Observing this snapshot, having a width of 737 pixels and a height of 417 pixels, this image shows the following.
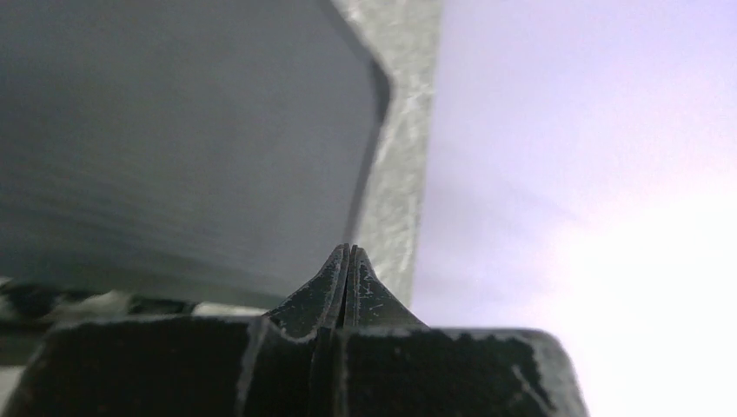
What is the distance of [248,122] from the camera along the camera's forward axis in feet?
0.63

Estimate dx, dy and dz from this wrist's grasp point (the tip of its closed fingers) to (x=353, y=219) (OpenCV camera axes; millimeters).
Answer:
(-5, -11, 137)

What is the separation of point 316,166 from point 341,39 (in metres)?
0.09

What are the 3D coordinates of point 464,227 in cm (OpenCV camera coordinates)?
(16.2, 2.7, 62.6)

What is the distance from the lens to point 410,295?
2.158ft

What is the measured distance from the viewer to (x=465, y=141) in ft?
2.05

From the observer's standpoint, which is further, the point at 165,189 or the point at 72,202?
the point at 165,189

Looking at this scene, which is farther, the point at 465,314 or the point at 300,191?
the point at 465,314

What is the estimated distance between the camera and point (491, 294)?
60.2 centimetres

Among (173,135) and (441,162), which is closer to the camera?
(173,135)

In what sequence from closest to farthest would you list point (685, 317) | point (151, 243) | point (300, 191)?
1. point (151, 243)
2. point (300, 191)
3. point (685, 317)

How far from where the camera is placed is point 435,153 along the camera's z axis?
0.65 m

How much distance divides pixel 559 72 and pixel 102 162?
598mm

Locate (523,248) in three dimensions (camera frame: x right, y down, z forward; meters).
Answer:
(0.241, 0.058, 0.578)

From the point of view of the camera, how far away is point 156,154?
15.3cm

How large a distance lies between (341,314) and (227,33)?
0.496 feet

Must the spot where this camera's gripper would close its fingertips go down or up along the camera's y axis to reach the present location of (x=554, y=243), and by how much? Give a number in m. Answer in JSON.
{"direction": "down", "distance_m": 0.032}

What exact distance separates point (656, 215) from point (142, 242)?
1.921 ft

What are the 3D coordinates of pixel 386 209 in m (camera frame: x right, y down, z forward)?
(0.027, -0.001, 0.549)

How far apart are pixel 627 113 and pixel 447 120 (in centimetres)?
25.9

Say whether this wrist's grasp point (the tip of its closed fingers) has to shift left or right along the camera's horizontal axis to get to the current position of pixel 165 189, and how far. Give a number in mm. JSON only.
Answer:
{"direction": "left", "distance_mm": 79}

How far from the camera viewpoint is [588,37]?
53.6 cm

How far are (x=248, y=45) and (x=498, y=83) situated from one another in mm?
508

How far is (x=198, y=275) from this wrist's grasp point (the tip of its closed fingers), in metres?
0.08

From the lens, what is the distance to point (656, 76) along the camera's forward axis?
49.5 cm

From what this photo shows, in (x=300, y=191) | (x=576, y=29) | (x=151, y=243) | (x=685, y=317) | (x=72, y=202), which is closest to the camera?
(x=72, y=202)

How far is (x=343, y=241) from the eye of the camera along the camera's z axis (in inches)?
10.94
